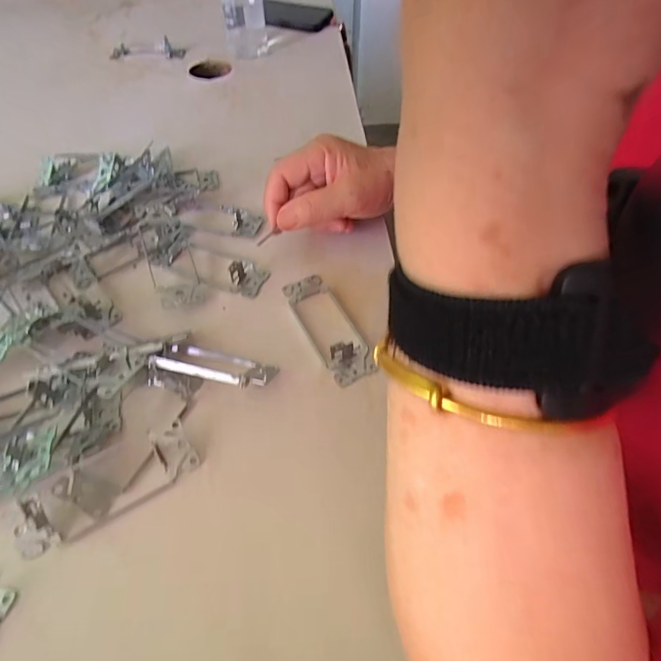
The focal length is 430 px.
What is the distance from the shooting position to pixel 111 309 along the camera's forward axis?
0.348 m

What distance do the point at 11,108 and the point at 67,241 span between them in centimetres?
53.7

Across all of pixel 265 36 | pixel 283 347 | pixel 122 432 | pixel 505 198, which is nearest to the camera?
pixel 505 198

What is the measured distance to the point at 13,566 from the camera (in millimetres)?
242

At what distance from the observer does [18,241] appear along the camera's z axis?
38.8 cm

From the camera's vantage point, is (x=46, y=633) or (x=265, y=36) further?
(x=265, y=36)

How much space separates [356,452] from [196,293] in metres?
0.181

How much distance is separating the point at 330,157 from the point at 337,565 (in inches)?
11.49

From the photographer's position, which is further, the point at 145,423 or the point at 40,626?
the point at 145,423

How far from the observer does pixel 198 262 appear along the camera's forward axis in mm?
383

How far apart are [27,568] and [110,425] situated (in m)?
0.087

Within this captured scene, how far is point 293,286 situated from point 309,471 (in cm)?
15.4

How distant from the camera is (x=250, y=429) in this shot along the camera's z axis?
291 millimetres

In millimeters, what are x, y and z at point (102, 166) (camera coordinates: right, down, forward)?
(-215, -155, 410)

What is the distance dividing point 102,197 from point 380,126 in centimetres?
140.8

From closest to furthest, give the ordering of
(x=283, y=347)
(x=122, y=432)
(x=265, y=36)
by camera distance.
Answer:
(x=122, y=432), (x=283, y=347), (x=265, y=36)

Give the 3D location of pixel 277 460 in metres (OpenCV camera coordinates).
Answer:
(-0.034, 0.085, 0.282)

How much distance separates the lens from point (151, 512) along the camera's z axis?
0.858ft

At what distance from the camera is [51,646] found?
0.224m

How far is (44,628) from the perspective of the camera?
0.228m

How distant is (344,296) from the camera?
0.355 m

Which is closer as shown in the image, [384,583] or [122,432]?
[384,583]

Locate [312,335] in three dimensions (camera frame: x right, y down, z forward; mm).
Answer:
(-14, 4, 338)
